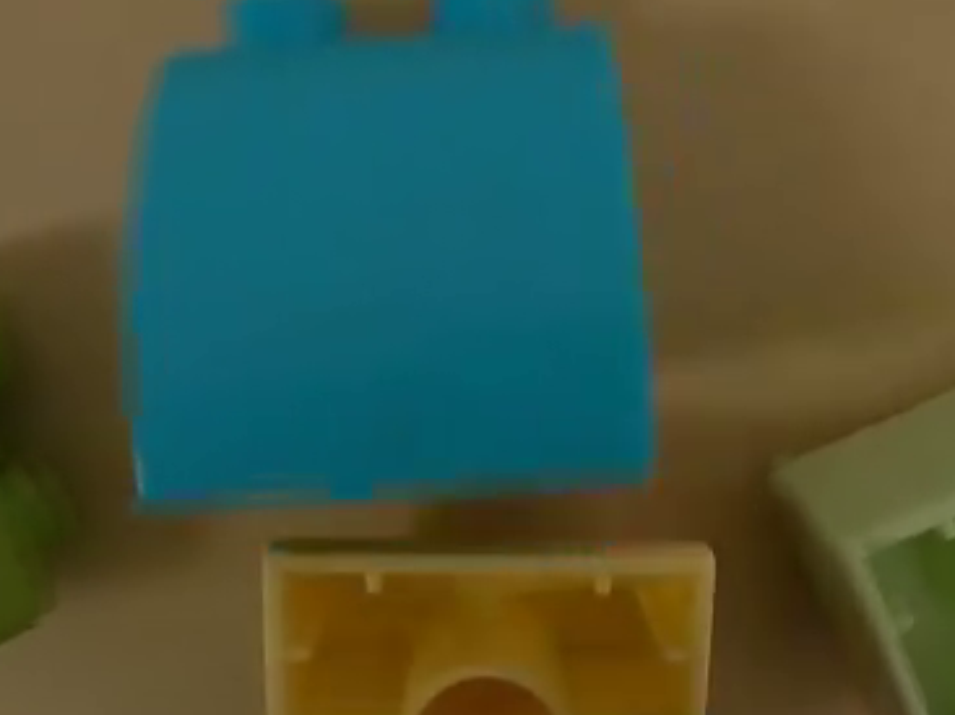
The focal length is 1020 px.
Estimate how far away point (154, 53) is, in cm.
9.1
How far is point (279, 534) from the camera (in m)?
0.101
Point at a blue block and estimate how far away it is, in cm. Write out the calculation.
Pixel: (389, 305)
Edge pixels: (127, 258), (635, 224)
Size in pixels = √((635 − 127)² + (258 − 224)²) = 509 px
Physical size ≈ 3.4 cm
Depth = focal length × physical size / size in pixels = 1020 × 3.4 / 509 = 6.8 cm
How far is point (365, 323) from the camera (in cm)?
6.6
